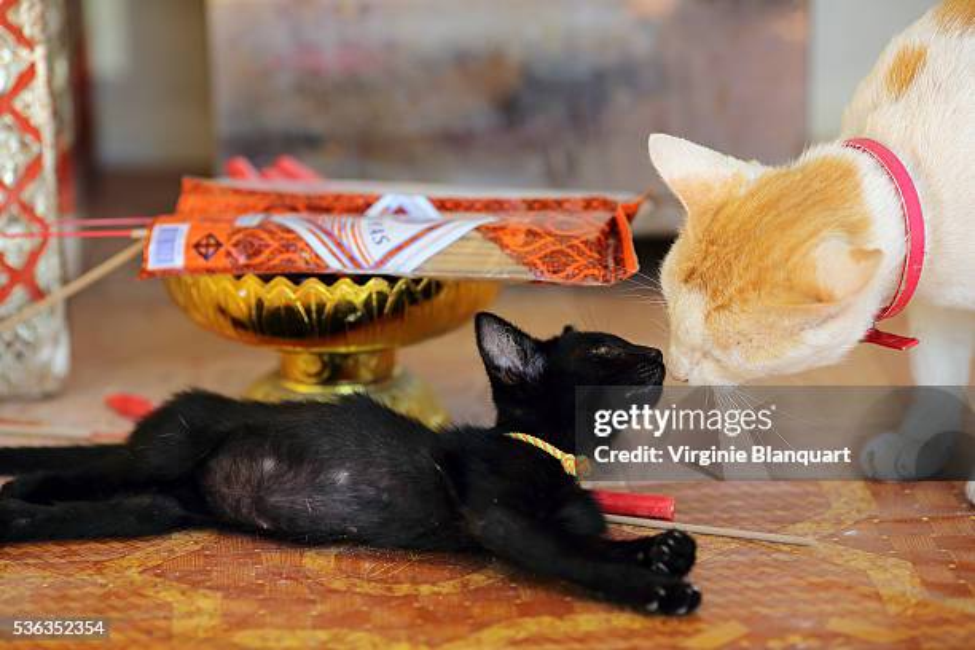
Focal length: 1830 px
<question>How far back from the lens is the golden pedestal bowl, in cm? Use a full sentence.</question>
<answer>From the lens, the golden pedestal bowl is about 104.2 cm away.</answer>
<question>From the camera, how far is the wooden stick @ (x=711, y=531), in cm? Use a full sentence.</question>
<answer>The wooden stick @ (x=711, y=531) sits 93.9 cm from the camera.</answer>
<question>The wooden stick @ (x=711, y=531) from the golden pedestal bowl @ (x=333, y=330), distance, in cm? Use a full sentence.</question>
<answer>The wooden stick @ (x=711, y=531) and the golden pedestal bowl @ (x=333, y=330) sit about 24.8 cm from each other.</answer>
